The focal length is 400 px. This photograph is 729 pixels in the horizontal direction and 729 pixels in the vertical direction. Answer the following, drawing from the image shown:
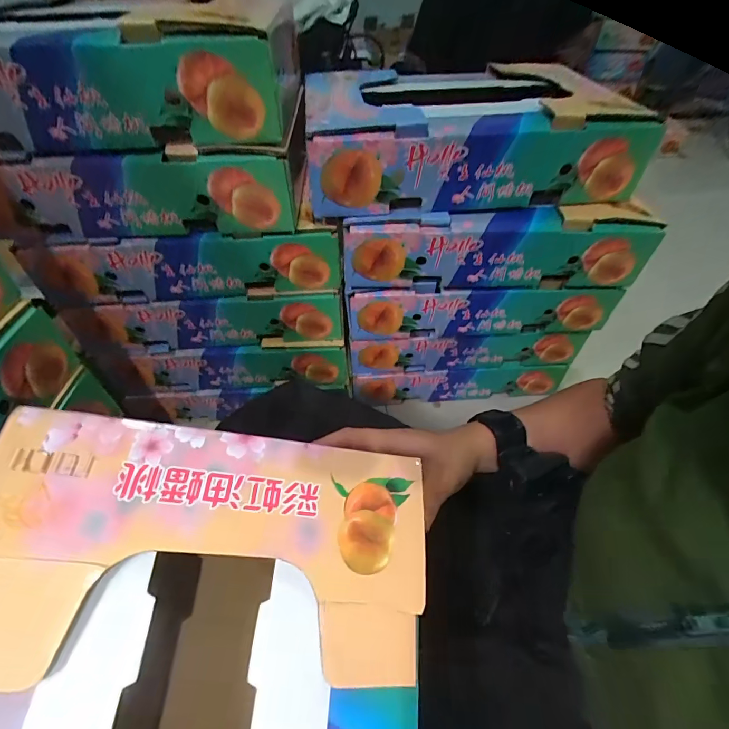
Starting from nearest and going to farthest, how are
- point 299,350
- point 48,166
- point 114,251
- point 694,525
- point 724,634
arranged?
point 724,634 → point 694,525 → point 48,166 → point 114,251 → point 299,350

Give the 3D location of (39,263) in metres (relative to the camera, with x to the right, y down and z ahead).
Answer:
(-0.405, -0.126, 0.500)

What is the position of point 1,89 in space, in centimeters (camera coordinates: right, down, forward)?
(-33.3, -25.2, 36.8)

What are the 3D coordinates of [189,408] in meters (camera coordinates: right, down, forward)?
(-0.320, 0.080, 0.734)

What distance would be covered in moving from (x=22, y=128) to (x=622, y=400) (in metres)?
0.65

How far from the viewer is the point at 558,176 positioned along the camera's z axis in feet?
1.58

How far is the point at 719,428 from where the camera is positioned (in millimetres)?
229

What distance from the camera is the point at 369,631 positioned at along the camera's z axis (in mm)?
227

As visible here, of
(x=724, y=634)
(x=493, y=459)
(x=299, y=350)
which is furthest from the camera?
(x=299, y=350)

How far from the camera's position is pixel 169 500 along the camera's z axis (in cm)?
22.6

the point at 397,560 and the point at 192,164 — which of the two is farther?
the point at 192,164

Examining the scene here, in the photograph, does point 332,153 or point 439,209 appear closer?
point 332,153

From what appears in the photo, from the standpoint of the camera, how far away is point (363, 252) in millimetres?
512

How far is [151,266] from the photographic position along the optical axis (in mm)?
521

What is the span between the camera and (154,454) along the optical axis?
23.6 centimetres

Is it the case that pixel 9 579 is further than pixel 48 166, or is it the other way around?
pixel 48 166

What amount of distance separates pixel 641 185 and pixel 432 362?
0.38 meters

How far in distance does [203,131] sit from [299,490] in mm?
375

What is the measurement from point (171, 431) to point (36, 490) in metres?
0.07

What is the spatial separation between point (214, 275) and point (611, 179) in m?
0.52

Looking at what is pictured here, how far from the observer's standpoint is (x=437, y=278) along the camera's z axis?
553 millimetres

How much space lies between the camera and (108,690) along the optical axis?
0.633 ft

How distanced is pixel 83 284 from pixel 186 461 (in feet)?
1.38
